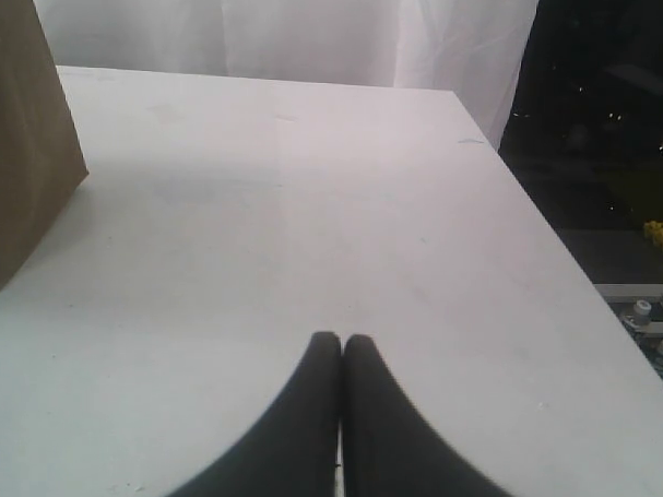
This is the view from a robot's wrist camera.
Prompt: Ignoring left-right and up-down, how far ahead of the fingers along the approach axis is the bag at pixel (x=28, y=133)? Give it in millimeters.
Response: 278 mm

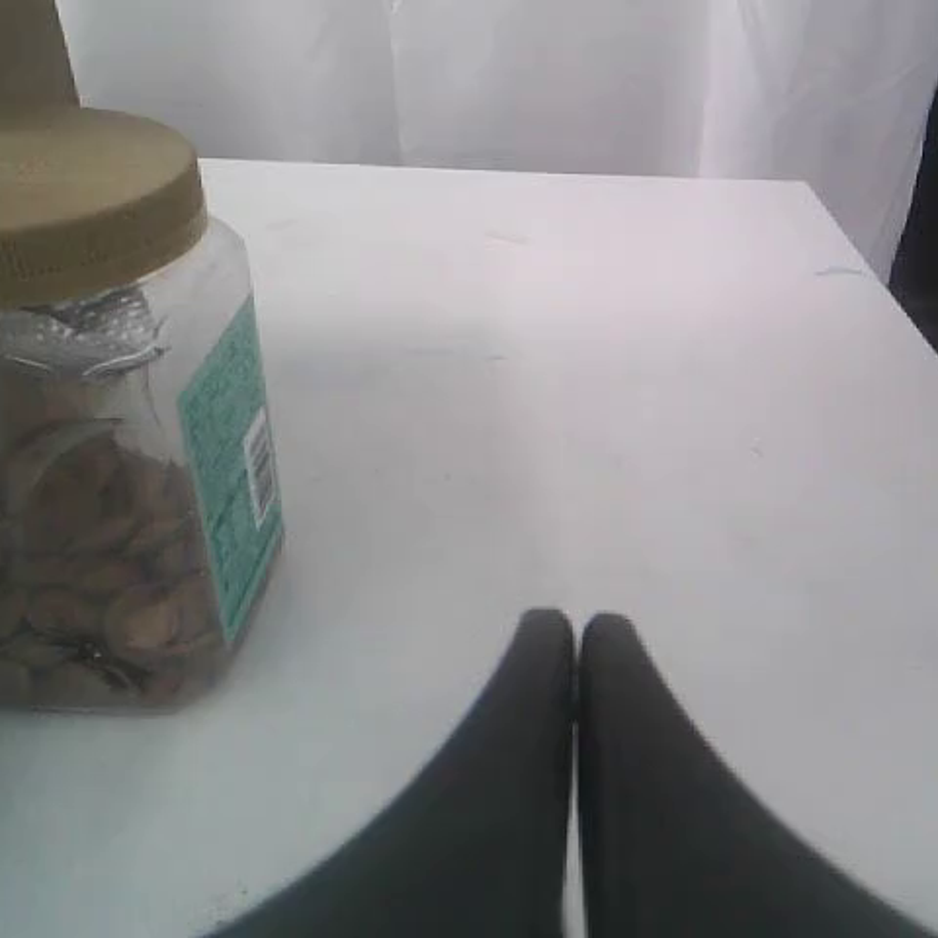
Prompt: Ignoring left-right and up-down, how far ahead of the fingers along the approach axis is the jar? Give it in millimeters.
Response: 131 mm

